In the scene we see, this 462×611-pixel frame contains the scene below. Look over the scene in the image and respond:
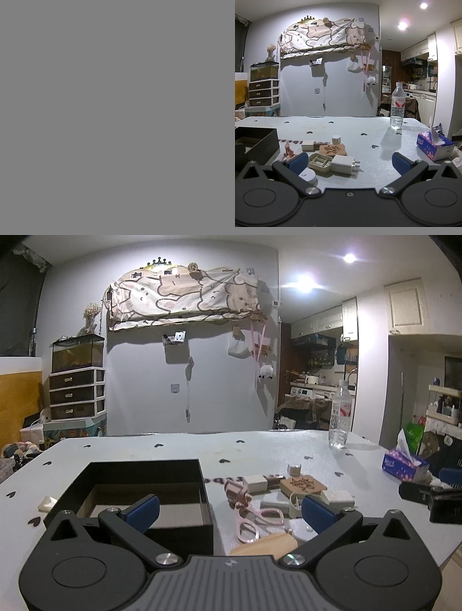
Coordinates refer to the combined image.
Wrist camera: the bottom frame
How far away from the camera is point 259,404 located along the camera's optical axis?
1.417 meters

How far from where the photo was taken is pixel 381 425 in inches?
63.08

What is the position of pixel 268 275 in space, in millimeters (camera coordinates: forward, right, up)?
(1131, 266, 1186)

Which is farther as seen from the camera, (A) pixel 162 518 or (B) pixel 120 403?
(B) pixel 120 403

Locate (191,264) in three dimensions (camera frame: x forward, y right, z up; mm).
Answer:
(985, -250, 1145)

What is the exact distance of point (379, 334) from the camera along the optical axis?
143.5cm

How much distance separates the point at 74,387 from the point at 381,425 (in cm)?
234.6

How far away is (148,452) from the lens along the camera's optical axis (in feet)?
1.873

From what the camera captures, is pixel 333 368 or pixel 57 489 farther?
pixel 333 368

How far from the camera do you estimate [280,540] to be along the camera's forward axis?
0.239 meters

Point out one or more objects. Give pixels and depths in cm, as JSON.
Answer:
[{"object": "black box", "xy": [144, 481], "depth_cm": 35.2}]

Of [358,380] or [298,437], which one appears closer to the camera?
[298,437]

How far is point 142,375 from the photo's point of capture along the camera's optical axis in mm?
1225

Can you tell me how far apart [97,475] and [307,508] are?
347 mm

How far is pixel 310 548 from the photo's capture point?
65 mm

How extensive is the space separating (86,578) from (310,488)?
379 millimetres

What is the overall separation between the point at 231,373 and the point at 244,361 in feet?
0.376

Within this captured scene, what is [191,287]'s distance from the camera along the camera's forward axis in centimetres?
106.9
